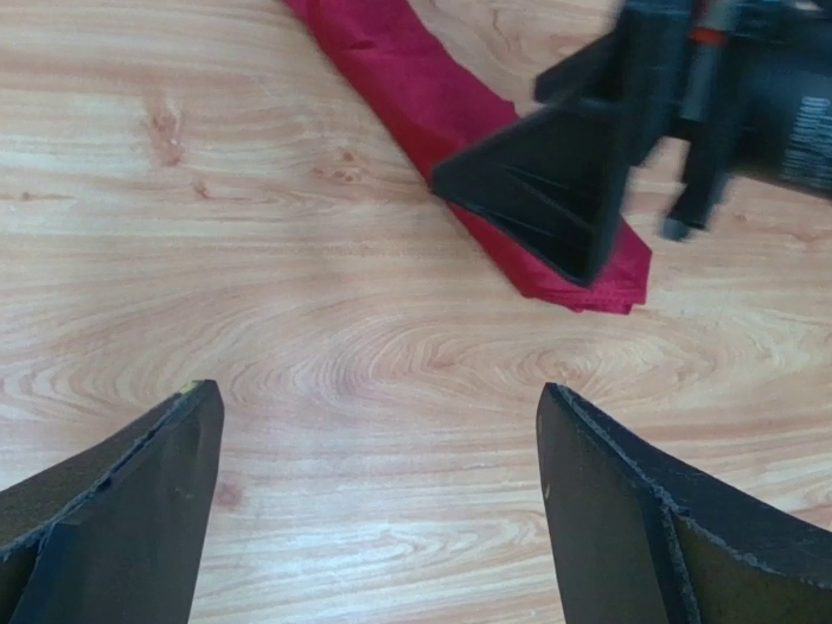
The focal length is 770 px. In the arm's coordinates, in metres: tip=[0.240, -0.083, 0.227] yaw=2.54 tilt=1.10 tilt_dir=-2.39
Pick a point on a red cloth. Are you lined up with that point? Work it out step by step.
Red cloth: at (433, 102)
Where the gripper would land if lowered straight down: (193, 421)
Offset right in the picture ≈ 0.102 m
Offset up in the picture ≈ 0.156 m
Picture right, in the arm's axes = (cos(yaw), sin(yaw)) = (cos(2.54), sin(2.54)) = (-0.824, 0.566)
Picture up, in the arm's axes = (-sin(yaw), cos(yaw)) = (-0.566, -0.824)
Move = offset right × picture right + offset up × picture up = 0.102 × (-0.824, 0.566) + 0.156 × (-0.566, -0.824) = (-0.172, -0.071) m
Goal = tip + move = (0.240, -0.083) + (-0.172, -0.071) = (0.068, -0.154) m
Length of the move = √((-0.172)² + (-0.071)²) = 0.186 m
Lined up (within 0.02 m)? 0.186 ≥ 0.02, so no
